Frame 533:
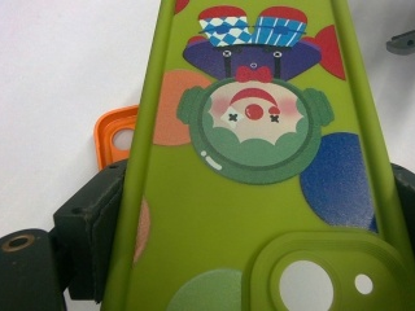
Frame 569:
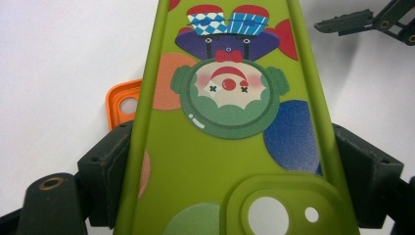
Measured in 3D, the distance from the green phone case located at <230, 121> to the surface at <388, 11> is 16.4 centimetres.
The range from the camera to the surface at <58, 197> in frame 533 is 17.7 centimetres.
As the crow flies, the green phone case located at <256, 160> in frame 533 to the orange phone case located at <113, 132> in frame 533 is 13.8 centimetres.
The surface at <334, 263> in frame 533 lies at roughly 5.9 centimetres from the camera.
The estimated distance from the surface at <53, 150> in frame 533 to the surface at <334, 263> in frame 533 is 18.5 centimetres.
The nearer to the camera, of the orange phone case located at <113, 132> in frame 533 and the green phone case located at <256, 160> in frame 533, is the green phone case.
